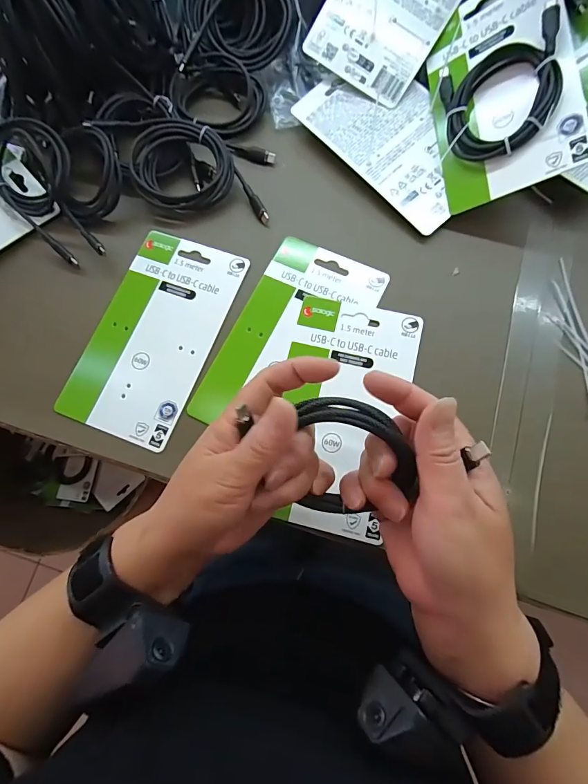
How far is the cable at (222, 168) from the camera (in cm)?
34.7
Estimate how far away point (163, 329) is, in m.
0.324
